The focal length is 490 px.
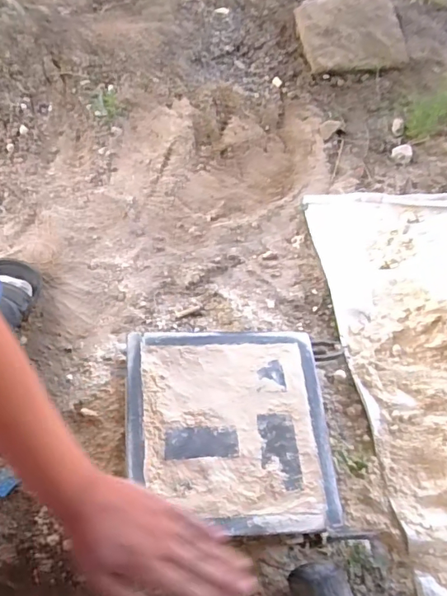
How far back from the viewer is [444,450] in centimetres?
74.0

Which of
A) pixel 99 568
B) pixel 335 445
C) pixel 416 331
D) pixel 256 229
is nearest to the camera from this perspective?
pixel 99 568

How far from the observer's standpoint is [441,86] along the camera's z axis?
108.3 centimetres

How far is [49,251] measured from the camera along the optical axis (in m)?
0.822

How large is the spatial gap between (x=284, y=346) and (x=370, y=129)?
1.926 ft

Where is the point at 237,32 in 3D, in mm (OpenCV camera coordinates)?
(24, -596, 1158)

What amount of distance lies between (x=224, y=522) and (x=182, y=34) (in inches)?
39.53

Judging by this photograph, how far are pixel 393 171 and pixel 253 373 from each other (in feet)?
1.851

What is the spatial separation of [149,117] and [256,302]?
44.2 cm

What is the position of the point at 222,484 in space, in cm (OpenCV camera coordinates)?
(-0.3, 21.2, 55.5)

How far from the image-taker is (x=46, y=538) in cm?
59.3

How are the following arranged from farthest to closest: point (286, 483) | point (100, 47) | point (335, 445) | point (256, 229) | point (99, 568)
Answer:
point (100, 47)
point (256, 229)
point (335, 445)
point (286, 483)
point (99, 568)

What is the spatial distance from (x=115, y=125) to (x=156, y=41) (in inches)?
9.33

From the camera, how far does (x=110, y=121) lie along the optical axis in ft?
3.162

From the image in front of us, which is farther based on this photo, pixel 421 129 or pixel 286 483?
pixel 421 129

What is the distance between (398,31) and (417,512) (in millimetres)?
950

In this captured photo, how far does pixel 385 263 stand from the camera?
873mm

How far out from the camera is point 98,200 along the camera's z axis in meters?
0.878

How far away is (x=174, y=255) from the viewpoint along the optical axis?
84.8cm

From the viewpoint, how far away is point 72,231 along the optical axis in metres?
0.836

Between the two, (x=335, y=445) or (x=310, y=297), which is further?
(x=310, y=297)

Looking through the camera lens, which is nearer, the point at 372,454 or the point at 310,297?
the point at 372,454

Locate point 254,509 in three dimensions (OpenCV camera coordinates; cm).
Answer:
(3.3, 23.7, 54.9)
